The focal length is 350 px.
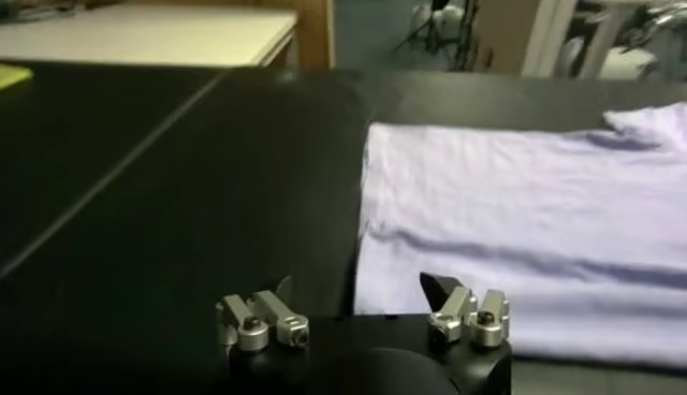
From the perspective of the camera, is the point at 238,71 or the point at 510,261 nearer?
the point at 510,261

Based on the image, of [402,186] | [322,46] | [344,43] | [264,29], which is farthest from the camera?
[344,43]

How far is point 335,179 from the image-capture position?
39.8 cm

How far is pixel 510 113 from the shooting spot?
1.709 feet

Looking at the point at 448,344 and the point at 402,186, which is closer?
the point at 448,344

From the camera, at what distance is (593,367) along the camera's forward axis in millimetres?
234

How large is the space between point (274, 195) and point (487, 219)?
217mm

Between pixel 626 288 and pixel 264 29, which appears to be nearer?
pixel 626 288

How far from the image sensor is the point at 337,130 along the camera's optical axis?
483 millimetres

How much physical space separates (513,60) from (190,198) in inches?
54.31

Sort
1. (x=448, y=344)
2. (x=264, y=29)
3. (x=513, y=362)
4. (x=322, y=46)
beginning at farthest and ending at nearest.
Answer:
(x=322, y=46) → (x=264, y=29) → (x=513, y=362) → (x=448, y=344)

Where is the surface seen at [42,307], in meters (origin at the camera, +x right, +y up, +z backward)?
(-0.235, -0.085, -0.273)

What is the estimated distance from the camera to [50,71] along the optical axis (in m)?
0.677

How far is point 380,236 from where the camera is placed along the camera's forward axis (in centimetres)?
32.2

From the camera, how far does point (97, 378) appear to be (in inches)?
9.08

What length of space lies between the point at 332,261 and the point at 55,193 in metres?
0.320

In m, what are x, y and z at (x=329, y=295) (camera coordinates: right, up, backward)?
(-0.012, -0.077, -0.278)

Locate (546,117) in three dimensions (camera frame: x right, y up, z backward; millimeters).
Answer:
(295, 117, -508)

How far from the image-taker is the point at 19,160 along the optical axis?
43.2 centimetres

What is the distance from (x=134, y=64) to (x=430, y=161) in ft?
2.089

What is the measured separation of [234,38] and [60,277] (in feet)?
2.436

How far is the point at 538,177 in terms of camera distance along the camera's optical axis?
389 millimetres

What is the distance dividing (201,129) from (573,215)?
1.512ft
